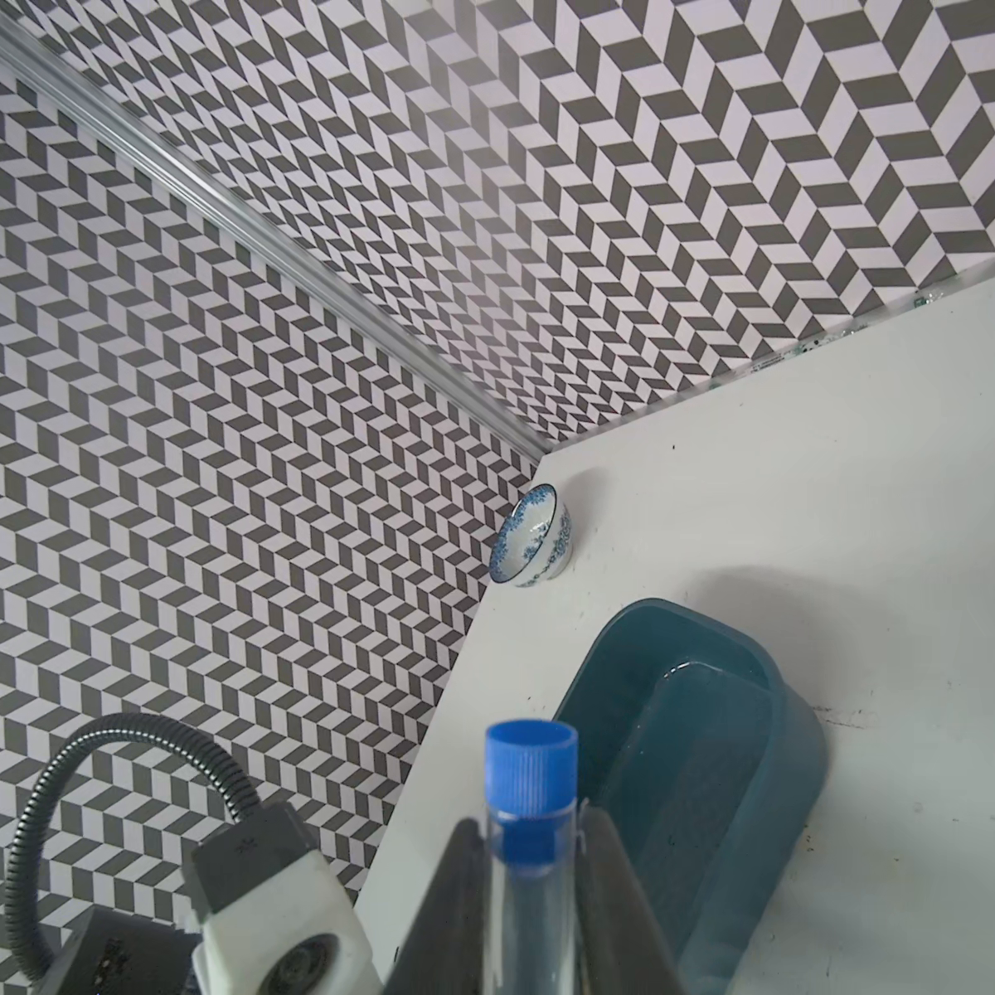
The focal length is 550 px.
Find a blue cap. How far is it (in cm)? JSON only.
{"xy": [531, 748], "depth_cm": 8.3}
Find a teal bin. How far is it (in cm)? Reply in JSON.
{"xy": [703, 751], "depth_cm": 35.7}
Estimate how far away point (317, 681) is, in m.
0.688
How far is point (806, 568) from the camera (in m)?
0.358
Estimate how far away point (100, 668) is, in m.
0.581
